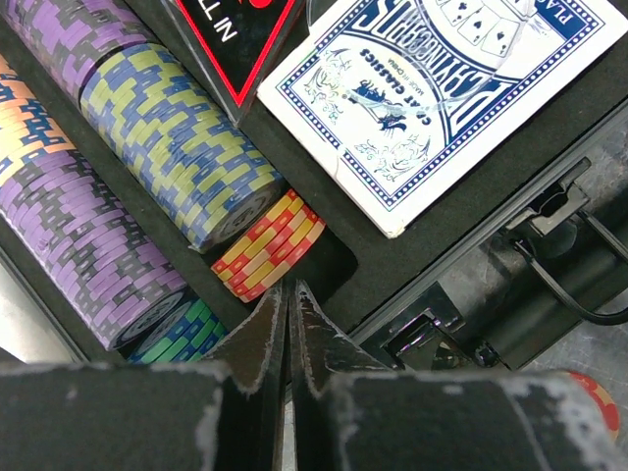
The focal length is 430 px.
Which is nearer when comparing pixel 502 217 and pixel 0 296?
pixel 502 217

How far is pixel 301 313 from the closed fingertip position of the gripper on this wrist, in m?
0.042

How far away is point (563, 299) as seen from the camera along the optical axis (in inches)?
6.12

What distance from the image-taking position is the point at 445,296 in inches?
5.60

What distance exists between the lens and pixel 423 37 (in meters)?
0.127

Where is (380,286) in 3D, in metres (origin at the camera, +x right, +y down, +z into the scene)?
(0.021, 0.017, 0.141)

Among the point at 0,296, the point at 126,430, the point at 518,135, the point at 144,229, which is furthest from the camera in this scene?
the point at 0,296

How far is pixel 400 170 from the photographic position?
13.1cm

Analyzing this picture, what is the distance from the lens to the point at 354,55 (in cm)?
13.0

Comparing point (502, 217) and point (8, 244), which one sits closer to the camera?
point (502, 217)

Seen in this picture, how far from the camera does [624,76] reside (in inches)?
5.02

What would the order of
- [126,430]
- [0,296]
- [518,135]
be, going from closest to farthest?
[126,430], [518,135], [0,296]

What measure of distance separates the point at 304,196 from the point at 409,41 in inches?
2.25

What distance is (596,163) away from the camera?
7.01 inches

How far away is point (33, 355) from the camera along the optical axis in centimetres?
17.8

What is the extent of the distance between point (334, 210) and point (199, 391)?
0.113 metres

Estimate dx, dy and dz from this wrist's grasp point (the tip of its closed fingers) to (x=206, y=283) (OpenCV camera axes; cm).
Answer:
(-2.9, -0.2, 0.1)

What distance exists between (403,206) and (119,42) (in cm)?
10.7

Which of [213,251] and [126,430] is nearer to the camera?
[126,430]

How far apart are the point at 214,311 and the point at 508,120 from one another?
113 mm

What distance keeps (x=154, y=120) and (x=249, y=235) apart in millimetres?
48

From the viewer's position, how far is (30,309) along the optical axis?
183 mm

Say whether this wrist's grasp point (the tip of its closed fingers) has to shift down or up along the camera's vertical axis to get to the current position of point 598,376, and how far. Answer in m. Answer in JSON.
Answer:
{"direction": "down", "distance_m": 0.039}

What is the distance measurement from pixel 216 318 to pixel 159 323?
0.021 m

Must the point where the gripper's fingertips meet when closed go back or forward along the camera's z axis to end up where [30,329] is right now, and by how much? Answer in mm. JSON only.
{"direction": "forward", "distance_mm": 32}

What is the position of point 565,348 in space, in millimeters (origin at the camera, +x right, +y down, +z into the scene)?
(105, 48, 182)

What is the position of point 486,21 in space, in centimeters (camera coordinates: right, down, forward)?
(4.9, -6.2, 12.4)
